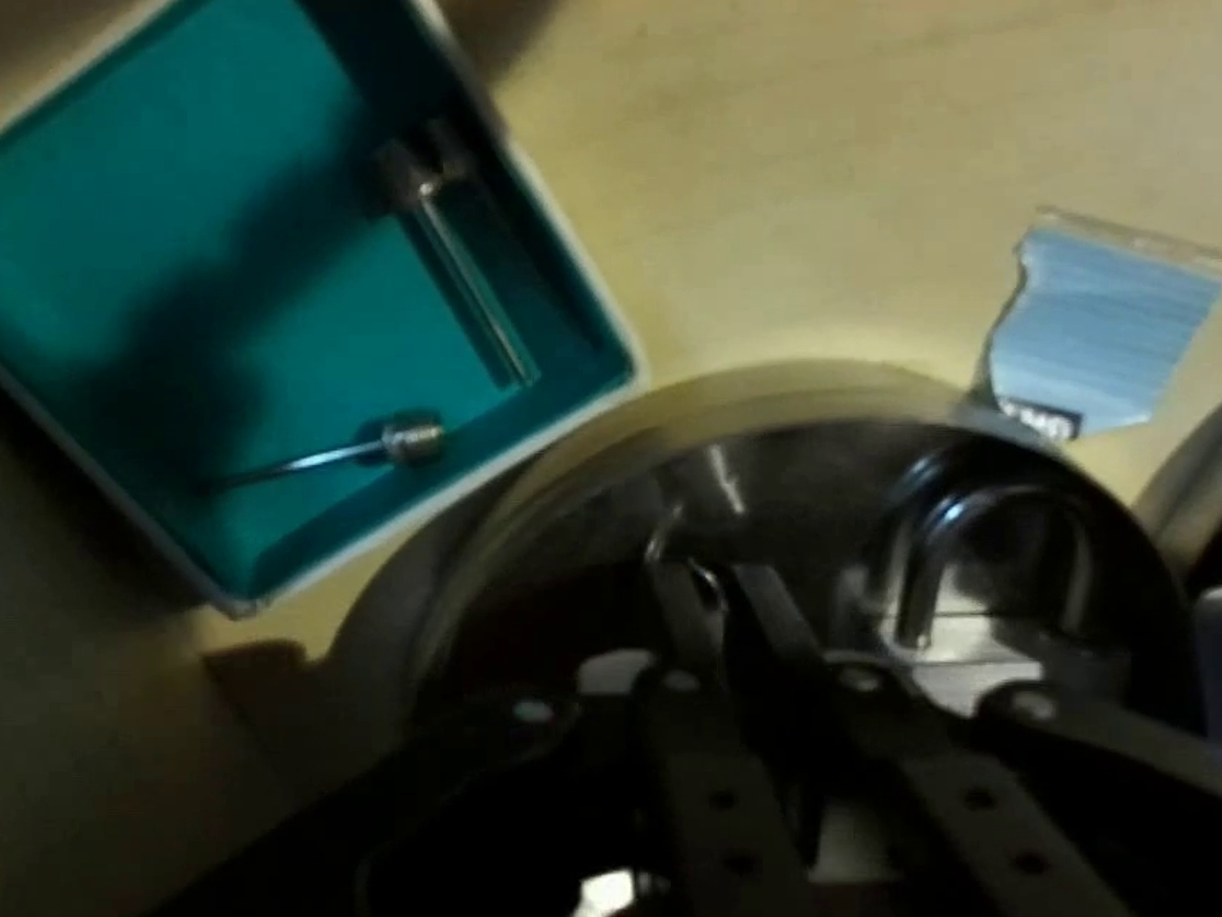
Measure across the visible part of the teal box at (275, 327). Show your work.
Actual size ≈ 7.2 cm
Edges: (106, 54), (397, 525)
Size in the image = √((397 − 106)² + (525 − 54)²) = 554 px
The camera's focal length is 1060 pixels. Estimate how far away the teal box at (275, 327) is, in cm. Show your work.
Distance from the camera = focal length × actual size / size in the image = 1060 × 7.2 / 554 = 13.8 cm
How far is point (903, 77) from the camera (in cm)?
14.0
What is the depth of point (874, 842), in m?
0.102
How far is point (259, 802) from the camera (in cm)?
18.2
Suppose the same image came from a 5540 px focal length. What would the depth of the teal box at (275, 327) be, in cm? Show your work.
Distance from the camera = focal length × actual size / size in the image = 5540 × 7.2 / 554 = 72.0 cm
